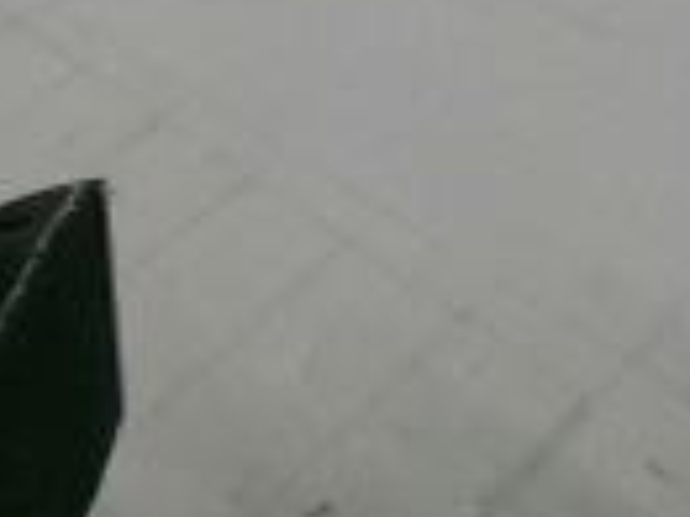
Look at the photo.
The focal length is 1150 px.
- camera-nearest of the spot at pixel 445,65 and the spot at pixel 671,319: The spot at pixel 671,319
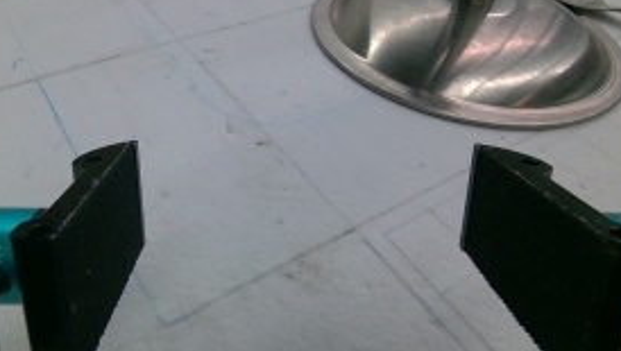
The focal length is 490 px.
- camera-nearest of the spot at pixel 300,343 and the spot at pixel 492,107: The spot at pixel 300,343
